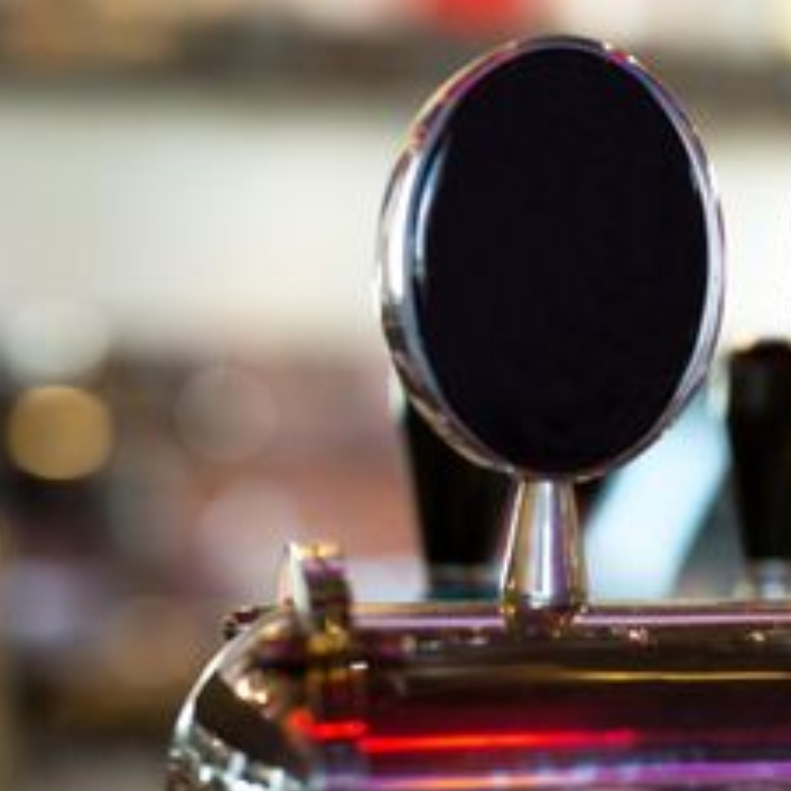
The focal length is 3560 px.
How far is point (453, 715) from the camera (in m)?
0.88
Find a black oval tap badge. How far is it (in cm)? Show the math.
Location: (551, 260)
Edges: (547, 474), (558, 40)
Apparent size = √((558 − 547)² + (474 − 40)²) = 434 px
Real size ≈ 11.0 cm
Depth = focal length × real size / apparent size = 3560 × 11.0 / 434 = 90.2 cm
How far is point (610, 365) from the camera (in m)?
0.91
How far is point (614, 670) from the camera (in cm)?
89.4
